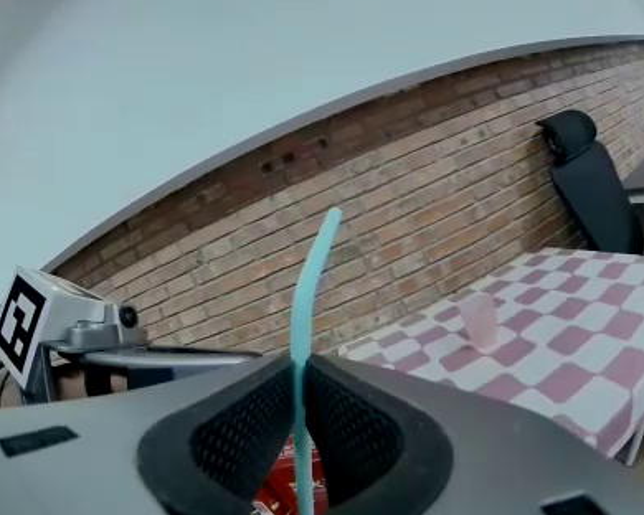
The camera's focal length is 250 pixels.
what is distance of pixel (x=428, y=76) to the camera 65.2 cm
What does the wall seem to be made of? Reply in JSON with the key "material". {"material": "brick"}
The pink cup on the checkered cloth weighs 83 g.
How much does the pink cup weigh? The pink cup weighs 83 g.
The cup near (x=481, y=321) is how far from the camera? 49.2 cm
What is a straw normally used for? Sipping drinks
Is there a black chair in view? Yes, there is a black chair on the right.
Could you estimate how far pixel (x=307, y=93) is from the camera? 58.9 cm
